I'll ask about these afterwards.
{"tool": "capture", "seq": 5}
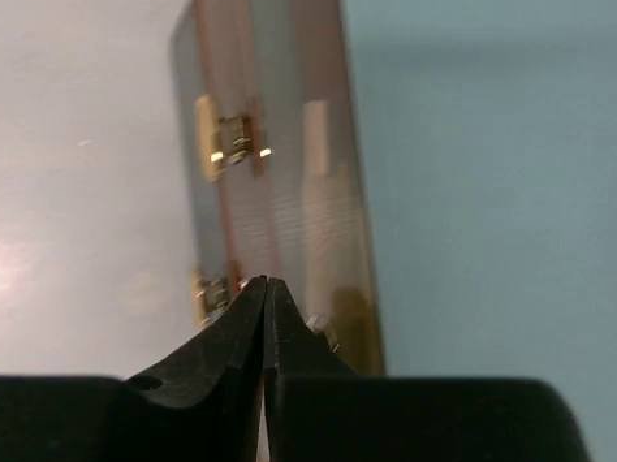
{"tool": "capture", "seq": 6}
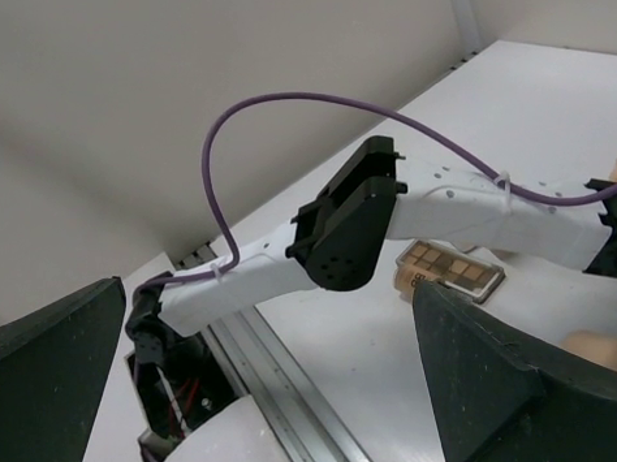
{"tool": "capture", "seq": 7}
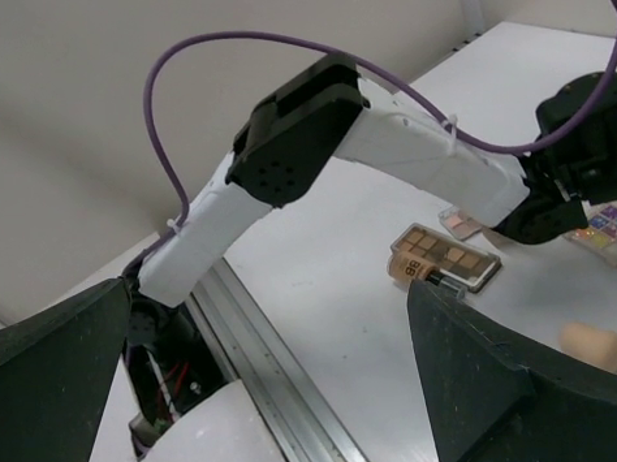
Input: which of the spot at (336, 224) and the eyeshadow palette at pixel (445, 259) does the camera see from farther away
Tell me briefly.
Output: Farther: the spot at (336, 224)
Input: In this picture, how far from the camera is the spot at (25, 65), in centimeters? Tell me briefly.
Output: The spot at (25, 65) sits about 69.0 cm away.
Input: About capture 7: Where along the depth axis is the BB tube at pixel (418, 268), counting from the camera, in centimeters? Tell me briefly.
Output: It's about 58.7 cm away.
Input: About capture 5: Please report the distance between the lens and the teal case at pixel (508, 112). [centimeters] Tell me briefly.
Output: 15.9 cm, roughly.
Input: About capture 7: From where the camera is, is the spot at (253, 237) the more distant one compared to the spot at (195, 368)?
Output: Yes
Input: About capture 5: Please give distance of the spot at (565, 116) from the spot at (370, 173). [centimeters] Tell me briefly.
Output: I get 7.4 cm.
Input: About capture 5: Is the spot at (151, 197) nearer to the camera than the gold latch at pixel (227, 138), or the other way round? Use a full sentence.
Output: The gold latch at pixel (227, 138) is closer to the camera.
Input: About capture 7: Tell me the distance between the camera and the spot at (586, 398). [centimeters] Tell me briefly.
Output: Depth: 6.6 cm.
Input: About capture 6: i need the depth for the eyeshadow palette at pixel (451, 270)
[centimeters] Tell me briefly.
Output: About 63.1 cm.
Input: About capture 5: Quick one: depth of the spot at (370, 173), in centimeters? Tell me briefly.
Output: Close to 14.0 cm.
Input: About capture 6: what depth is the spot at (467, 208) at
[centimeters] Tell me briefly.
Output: Roughly 41.5 cm.
